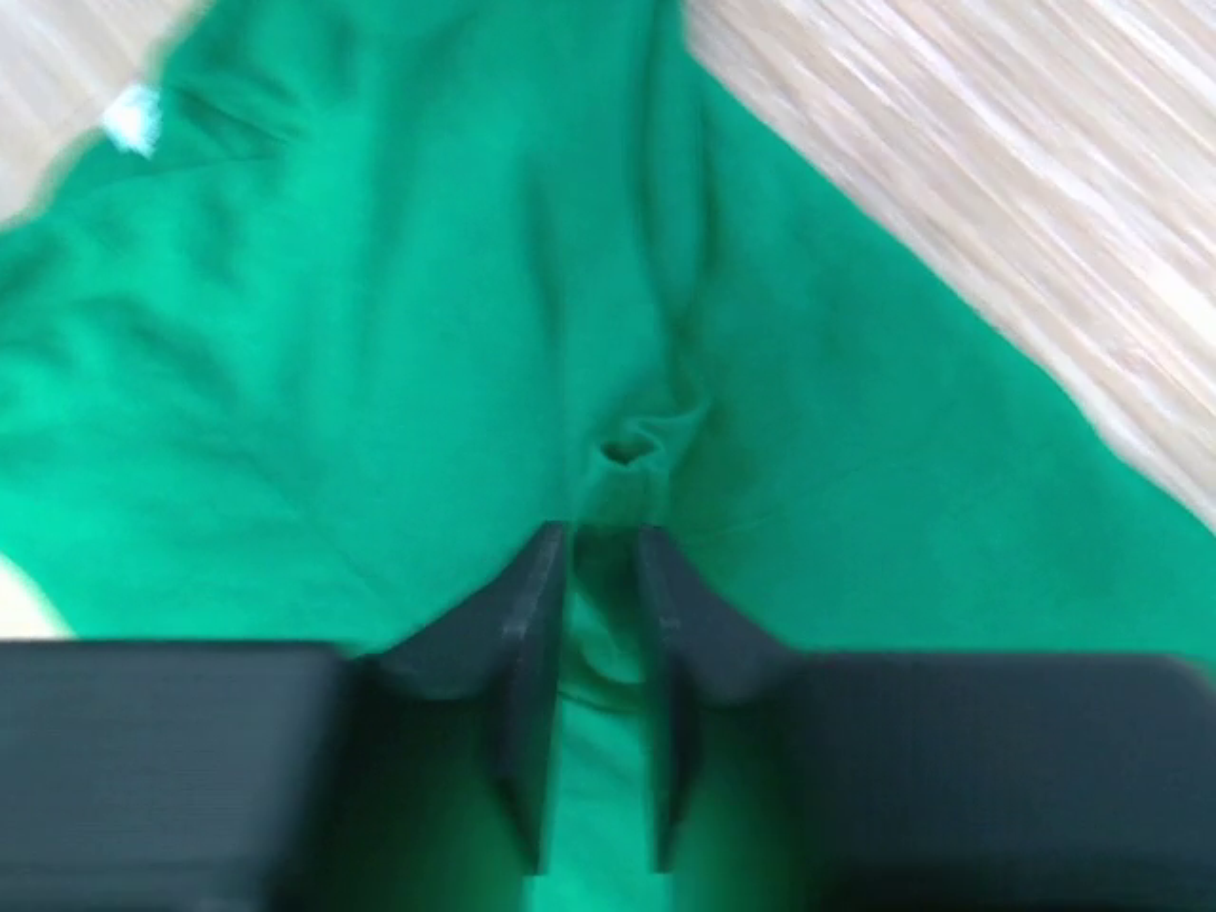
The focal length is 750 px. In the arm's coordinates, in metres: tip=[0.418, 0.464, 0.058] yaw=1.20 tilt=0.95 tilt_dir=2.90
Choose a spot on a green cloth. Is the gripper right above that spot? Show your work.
Green cloth: pixel (453, 274)
Spot straight below the gripper: (613, 540)
Offset right in the picture ≈ -0.039 m
Offset up in the picture ≈ 0.062 m
Picture right, in the arm's axes = (cos(yaw), sin(yaw)) = (cos(1.20), sin(1.20)) = (0.362, 0.932)
Picture up, in the arm's axes = (-sin(yaw), cos(yaw)) = (-0.932, 0.362)
Move = offset right * picture right + offset up * picture up = -0.039 * (0.362, 0.932) + 0.062 * (-0.932, 0.362) = (-0.072, -0.014) m
Target = tip + move = (0.418, 0.464) + (-0.072, -0.014) = (0.346, 0.450) m
Length of the move = sqrt((-0.072)^2 + (-0.014)^2) = 0.073 m
Lined up (within 0.02 m)? 0.073 >= 0.02, so no
